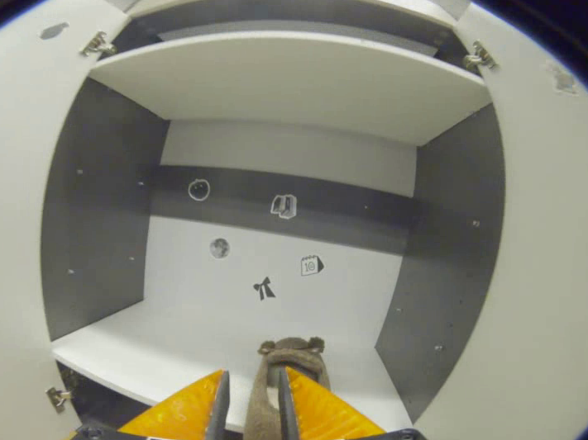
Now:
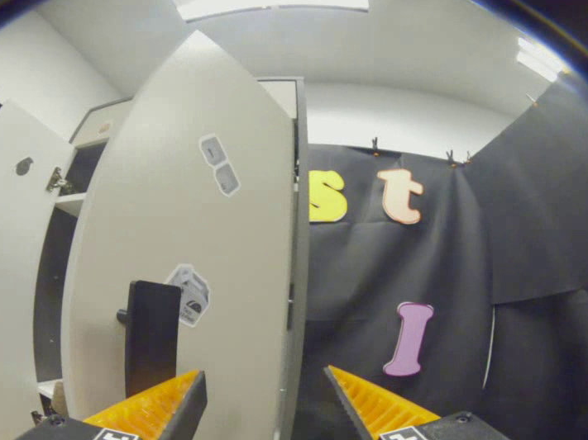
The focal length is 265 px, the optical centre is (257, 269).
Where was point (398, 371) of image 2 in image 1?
hidden
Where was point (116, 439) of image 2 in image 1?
on the gripper
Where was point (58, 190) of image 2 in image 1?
[97, 55]
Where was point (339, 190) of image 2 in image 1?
hidden
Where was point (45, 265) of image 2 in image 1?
[66, 154]
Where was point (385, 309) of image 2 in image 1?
hidden
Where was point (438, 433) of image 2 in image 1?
on the gripper
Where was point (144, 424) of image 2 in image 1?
on the gripper
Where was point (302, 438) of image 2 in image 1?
hidden
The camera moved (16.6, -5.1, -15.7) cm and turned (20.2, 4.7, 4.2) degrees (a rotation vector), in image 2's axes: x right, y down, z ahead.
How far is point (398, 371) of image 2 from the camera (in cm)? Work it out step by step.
In image 1: hidden, so can't triangulate
Depth by eye ≈ 72.0 cm
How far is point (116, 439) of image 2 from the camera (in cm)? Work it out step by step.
In image 1: it moves with the camera, so can't triangulate
Depth by eye ≈ 6.4 cm
